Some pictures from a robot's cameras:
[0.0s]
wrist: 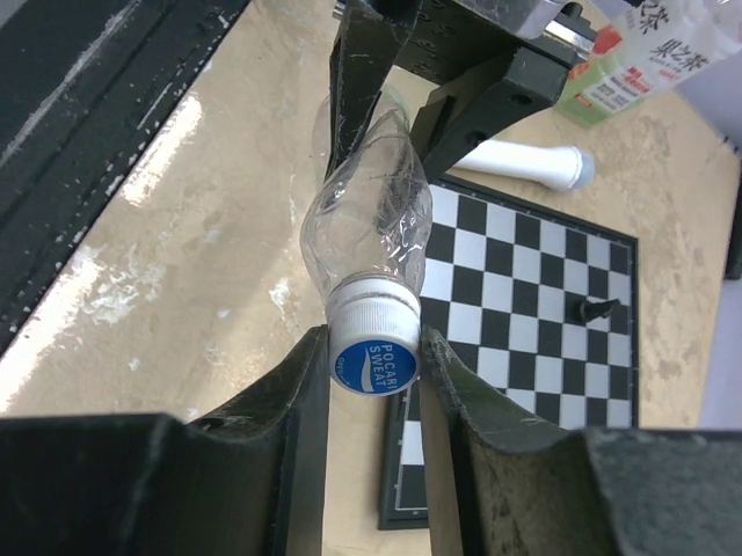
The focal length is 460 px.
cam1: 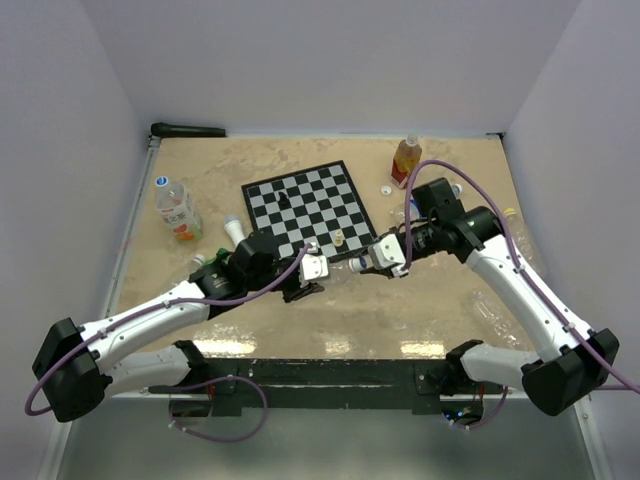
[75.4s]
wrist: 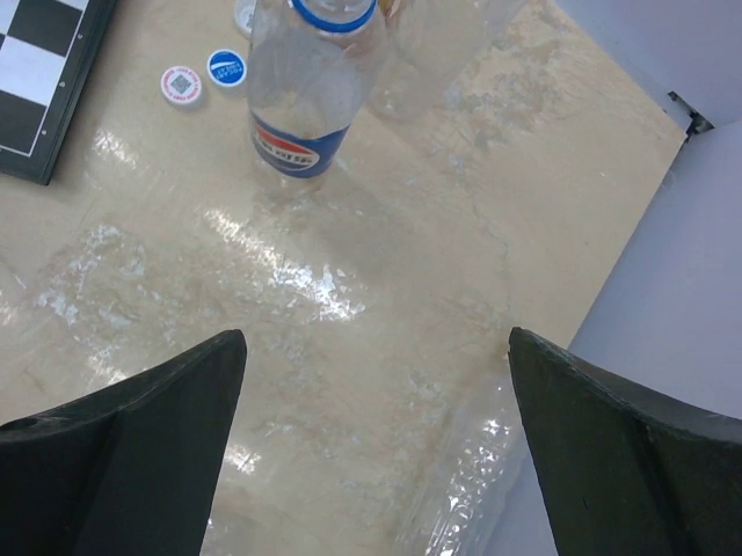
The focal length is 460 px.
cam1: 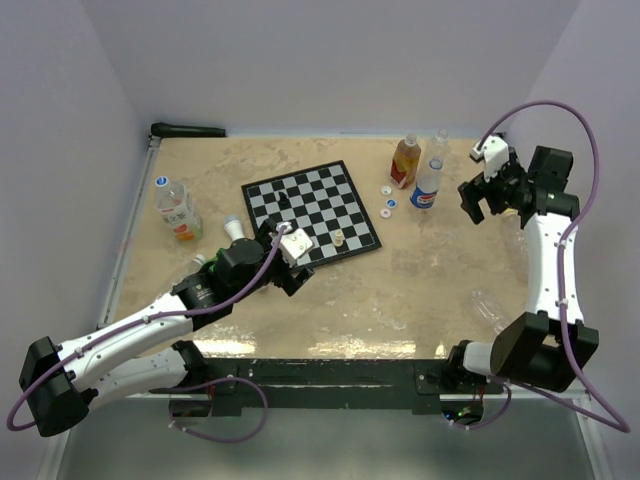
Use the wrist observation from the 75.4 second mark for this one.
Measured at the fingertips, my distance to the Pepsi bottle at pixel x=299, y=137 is 12.8 centimetres.
